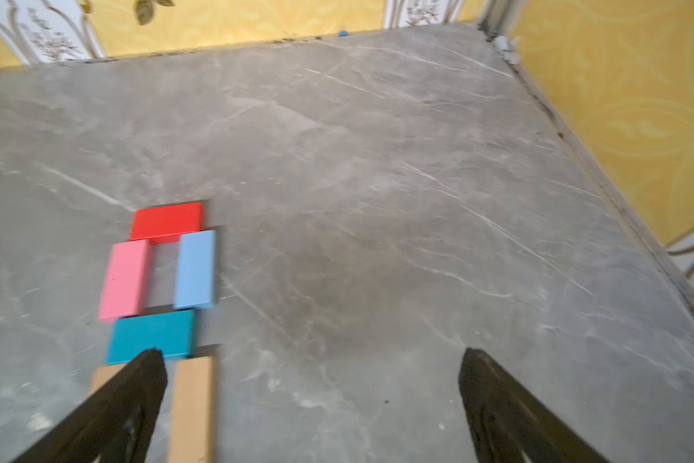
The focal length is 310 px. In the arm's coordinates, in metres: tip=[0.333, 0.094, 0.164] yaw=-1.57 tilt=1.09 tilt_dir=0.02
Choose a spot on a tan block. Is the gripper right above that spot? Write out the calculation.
Tan block: at (190, 407)
Going straight down, the gripper lands at: (317, 403)
Error right in the picture ≈ -0.088 m
Error up in the picture ≈ -0.003 m
Picture right, in the arm's axes = (cos(yaw), sin(yaw)) = (cos(-1.57), sin(-1.57)) = (0.001, -1.000)
Picture up, in the arm's axes = (-sin(yaw), cos(yaw)) = (1.000, 0.001)
Move = error right × picture right + error up × picture up = -0.088 × (0.001, -1.000) + (-0.003) × (1.000, 0.001) = (-0.003, 0.088) m
Goal = tip + move = (0.333, 0.094) + (-0.003, 0.088) = (0.330, 0.182) m
Distance to move = √((-0.003)² + 0.088²) = 0.088 m
Lined up (within 0.02 m)? 0.088 ≥ 0.02, so no
